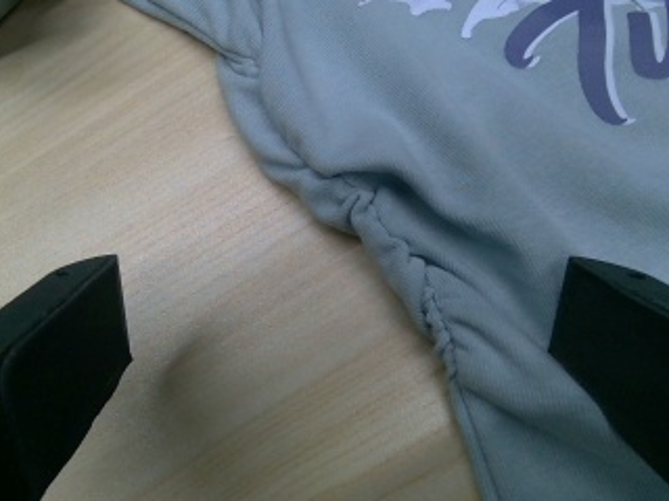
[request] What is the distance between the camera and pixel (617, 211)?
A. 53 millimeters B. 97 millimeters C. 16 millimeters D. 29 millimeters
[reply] B
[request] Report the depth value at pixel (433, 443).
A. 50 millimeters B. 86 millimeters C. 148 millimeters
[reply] B
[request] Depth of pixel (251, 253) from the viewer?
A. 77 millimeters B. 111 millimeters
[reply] B
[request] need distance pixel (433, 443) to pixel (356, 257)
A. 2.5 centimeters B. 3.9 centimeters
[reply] B
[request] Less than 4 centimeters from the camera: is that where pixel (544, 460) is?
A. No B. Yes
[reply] A
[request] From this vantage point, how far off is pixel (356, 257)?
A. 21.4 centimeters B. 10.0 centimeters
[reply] B
